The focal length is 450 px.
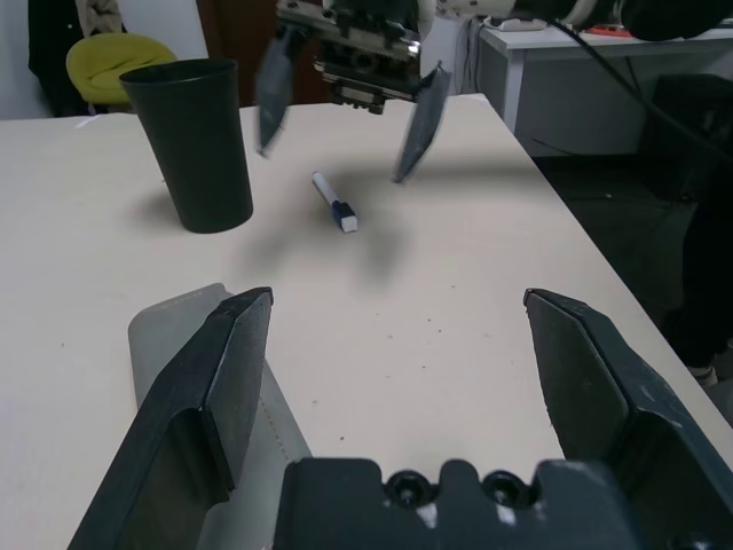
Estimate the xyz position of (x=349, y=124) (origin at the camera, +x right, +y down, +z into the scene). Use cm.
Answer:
(-2.2, -20.0, 58.6)

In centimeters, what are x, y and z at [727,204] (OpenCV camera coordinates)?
(63.6, -12.9, 78.3)

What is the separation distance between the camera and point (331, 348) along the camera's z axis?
0.246m

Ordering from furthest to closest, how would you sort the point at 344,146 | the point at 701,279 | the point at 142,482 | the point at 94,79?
the point at 94,79
the point at 701,279
the point at 344,146
the point at 142,482

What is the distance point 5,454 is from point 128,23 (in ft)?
6.311

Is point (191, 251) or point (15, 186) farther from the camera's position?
point (15, 186)

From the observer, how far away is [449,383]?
22.2 centimetres

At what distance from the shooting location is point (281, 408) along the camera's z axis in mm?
188

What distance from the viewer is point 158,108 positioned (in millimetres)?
325

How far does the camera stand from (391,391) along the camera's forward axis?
220 millimetres

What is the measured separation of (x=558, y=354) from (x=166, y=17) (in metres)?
1.998

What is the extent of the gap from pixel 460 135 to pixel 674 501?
1.648 ft

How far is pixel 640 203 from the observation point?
184.0cm

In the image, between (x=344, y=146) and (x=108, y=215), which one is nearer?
(x=108, y=215)

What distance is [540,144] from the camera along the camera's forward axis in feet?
6.779

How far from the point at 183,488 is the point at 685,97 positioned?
7.164 ft

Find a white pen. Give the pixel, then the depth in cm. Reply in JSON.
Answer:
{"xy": [336, 202], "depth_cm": 37.4}

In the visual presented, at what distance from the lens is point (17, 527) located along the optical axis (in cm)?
17.5

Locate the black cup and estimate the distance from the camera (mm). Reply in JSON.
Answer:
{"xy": [195, 143], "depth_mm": 340}
